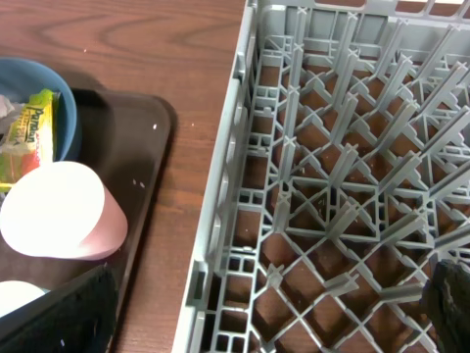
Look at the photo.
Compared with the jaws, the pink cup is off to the left.
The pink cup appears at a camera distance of 239 millimetres.
